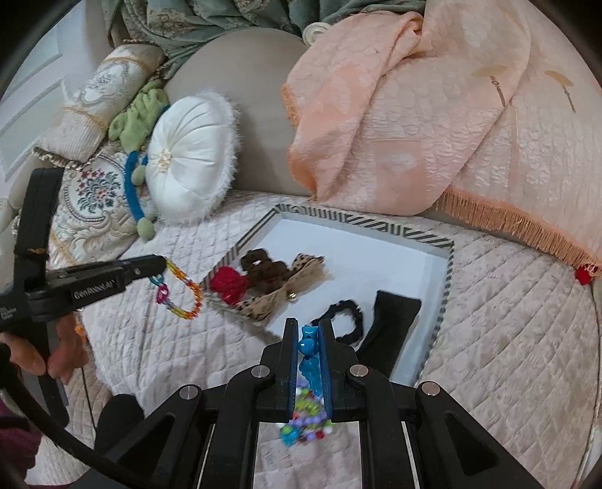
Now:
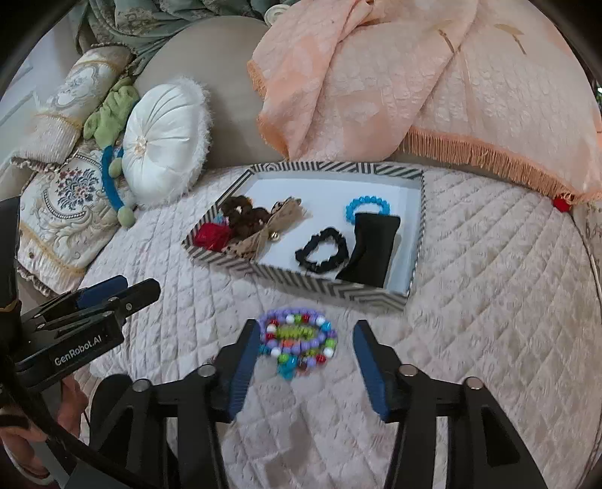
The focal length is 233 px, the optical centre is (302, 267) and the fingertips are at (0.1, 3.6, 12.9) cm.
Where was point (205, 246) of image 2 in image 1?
[222, 294]
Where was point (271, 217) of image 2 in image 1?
[291, 277]
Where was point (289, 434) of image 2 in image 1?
out of view
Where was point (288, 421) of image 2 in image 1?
[283, 478]
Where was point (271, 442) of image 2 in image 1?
out of view
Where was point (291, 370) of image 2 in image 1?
[291, 439]
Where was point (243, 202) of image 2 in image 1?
[264, 257]
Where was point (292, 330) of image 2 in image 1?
[298, 402]
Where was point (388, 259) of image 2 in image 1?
[401, 344]
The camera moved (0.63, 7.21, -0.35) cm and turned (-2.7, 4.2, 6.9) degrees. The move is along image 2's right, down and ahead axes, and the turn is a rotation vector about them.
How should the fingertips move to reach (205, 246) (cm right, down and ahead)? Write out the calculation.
In image 1: (222, 294)
Lens distortion: too large to triangulate
Depth ≈ 33.3 cm
Right of the camera ≈ -14.8 cm
Down from the camera ≈ -3.2 cm
Offset = (right, down, depth) − fingertips = (-14.8, -3.2, 33.3) − (0.1, 3.6, 12.9) = (-14.9, -6.8, 20.4) cm
Between the fingers? no
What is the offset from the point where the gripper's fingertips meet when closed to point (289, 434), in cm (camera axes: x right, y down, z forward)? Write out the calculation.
In image 1: out of view, so can't triangulate
Depth ≈ 16.8 cm
Right of the camera ≈ -1.1 cm
Down from the camera ≈ 14.9 cm
Offset = (right, down, depth) − fingertips = (-1.1, 14.9, 16.8) − (0.1, 3.6, 12.9) = (-1.2, 11.3, 3.9) cm
Between the fingers? no
